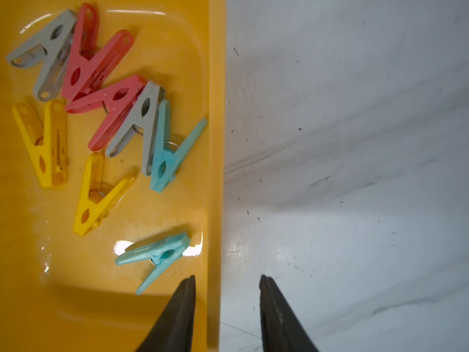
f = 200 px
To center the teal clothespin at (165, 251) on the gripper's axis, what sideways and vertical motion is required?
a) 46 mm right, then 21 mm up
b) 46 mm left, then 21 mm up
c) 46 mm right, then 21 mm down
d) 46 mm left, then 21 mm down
d
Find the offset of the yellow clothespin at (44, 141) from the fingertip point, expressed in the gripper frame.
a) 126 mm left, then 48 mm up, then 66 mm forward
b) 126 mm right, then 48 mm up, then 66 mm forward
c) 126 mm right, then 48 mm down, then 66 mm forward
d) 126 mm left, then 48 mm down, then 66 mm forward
a
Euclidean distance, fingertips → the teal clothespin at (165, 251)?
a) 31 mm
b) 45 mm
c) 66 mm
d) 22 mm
c
